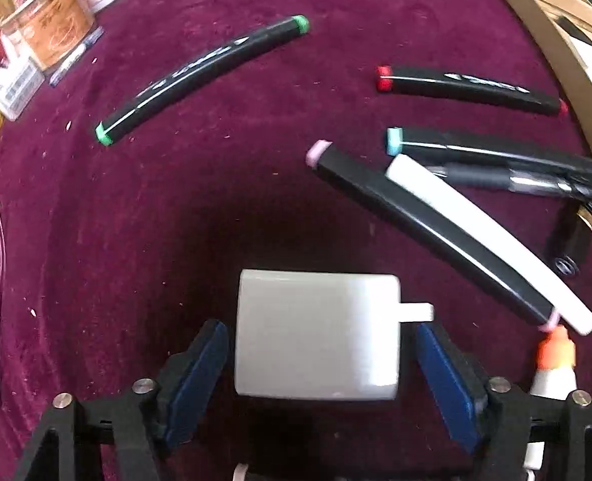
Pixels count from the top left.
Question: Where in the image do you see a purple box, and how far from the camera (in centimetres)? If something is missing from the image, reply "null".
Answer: null

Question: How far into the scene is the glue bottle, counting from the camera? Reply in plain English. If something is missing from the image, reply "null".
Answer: The image puts the glue bottle at a depth of 9.9 centimetres.

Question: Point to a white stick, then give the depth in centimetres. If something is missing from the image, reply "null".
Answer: (493, 238), 12.1 centimetres

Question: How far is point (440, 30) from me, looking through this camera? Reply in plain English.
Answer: The depth at point (440, 30) is 18.0 centimetres.

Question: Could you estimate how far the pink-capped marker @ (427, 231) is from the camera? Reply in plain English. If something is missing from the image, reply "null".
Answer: Judging by eye, the pink-capped marker @ (427, 231) is 12.4 centimetres from the camera.

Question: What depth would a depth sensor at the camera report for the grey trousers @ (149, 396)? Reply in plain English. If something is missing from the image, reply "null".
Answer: null

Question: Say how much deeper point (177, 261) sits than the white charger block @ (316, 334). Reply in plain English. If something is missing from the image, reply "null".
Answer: The front-to-back separation from the white charger block @ (316, 334) back to point (177, 261) is 3.6 centimetres.

